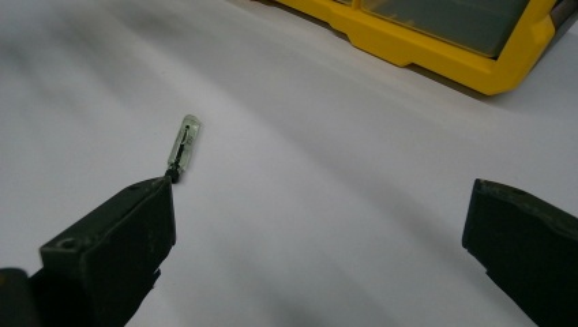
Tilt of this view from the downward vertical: 38 degrees
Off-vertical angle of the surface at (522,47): 6 degrees
